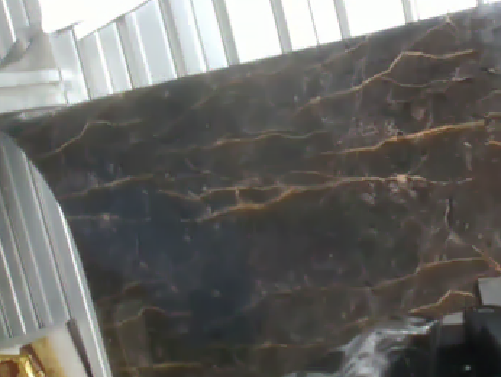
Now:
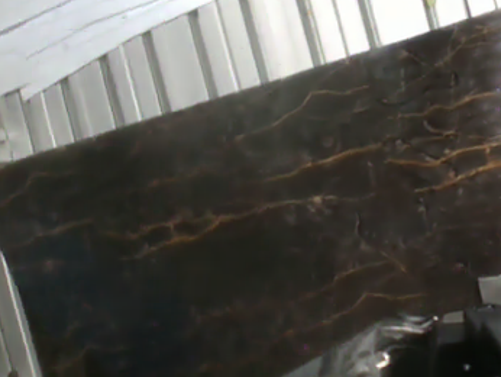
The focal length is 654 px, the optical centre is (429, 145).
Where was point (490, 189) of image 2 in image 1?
out of view
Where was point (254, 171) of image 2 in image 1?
[330, 140]
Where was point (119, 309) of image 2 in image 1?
[179, 273]
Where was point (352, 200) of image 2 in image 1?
[443, 184]
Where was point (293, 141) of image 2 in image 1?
[377, 109]
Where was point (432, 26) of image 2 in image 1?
out of view
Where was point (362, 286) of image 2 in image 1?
[450, 281]
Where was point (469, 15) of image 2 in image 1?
out of view
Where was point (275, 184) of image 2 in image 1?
[354, 157]
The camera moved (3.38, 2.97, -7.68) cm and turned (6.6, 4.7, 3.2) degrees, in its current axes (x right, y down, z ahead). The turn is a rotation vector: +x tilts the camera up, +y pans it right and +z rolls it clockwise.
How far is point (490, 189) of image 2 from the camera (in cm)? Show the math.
Match in image 1: out of view, so can't triangulate
Estimated depth ≈ 43.1 cm
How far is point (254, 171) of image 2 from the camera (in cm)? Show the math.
Match in image 1: (330, 140)
Lens distortion: small
Corrected for the turn = (330, 140) rotated by (-6.6, -4.7, -3.2) degrees = (275, 223)
Disparity in y = 223 - 171 = 52 px
Pixels from centre = 223 - 145 = 78 px
Depth = (focal length × move down - pixels from centre × move ahead) / disparity = (654 × 2.97 - 78 × (-7.68)) / 52 = (1942.38 - (-599.04)) / 52 = 2541.42 / 52 = 48.9 cm
